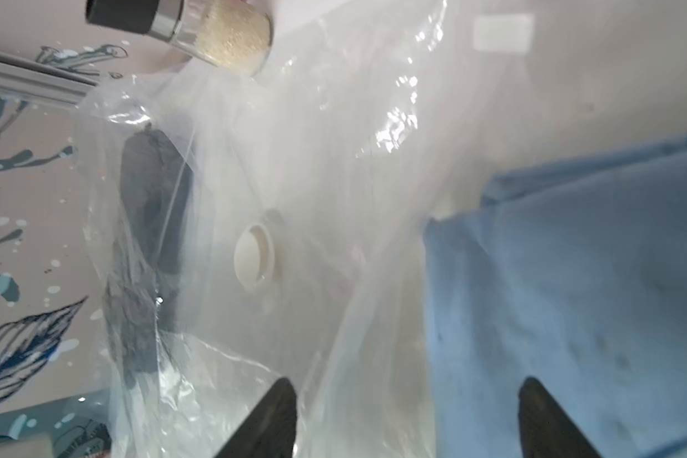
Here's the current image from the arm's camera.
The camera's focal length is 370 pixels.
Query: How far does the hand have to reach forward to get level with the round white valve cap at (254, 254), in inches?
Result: roughly 7.9 inches
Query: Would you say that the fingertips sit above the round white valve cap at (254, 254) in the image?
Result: no
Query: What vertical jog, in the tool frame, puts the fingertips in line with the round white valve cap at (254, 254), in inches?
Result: down 4.3 inches
